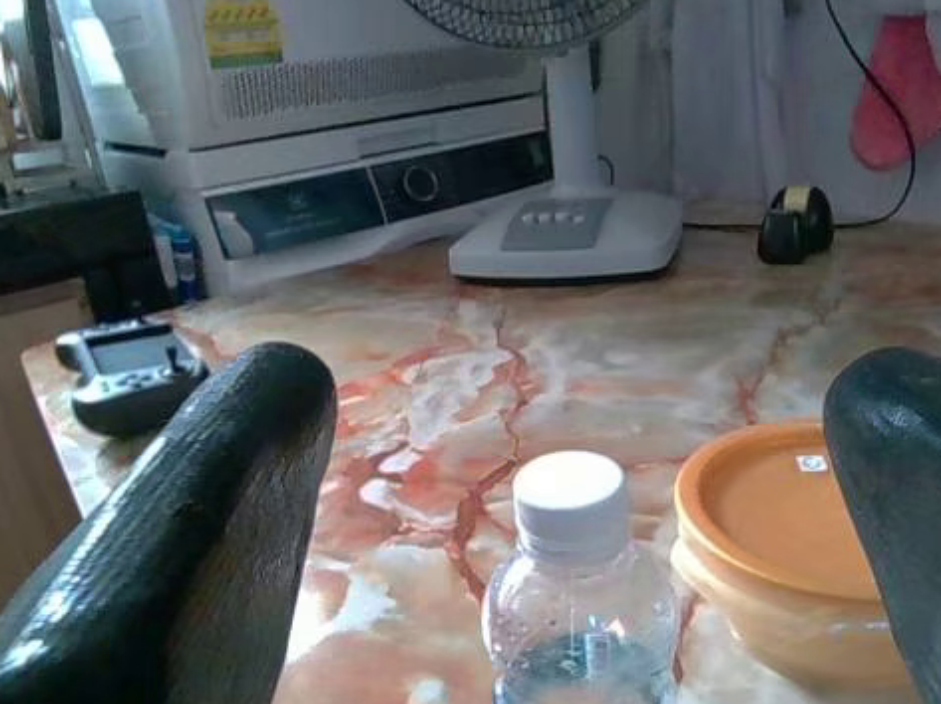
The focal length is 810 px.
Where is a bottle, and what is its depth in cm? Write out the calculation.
Location: (577, 607)
Opposite edges: (486, 645), (675, 643)
Size in the image = √((675 − 486)² + (645 − 643)²) = 189 px
Actual size ≈ 5.1 cm
Depth = focal length × actual size ÷ size in the image = 810 × 5.1 ÷ 189 = 21.9 cm
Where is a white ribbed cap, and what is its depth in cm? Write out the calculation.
Location: (569, 494)
Opposite edges: (514, 508), (629, 508)
Size in the image = 629 − 514 = 115 px
Actual size ≈ 2.9 cm
Depth = focal length × actual size ÷ size in the image = 810 × 2.9 ÷ 115 = 20.4 cm
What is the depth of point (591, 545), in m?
0.200
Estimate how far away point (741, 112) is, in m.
1.070
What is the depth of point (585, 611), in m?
0.206
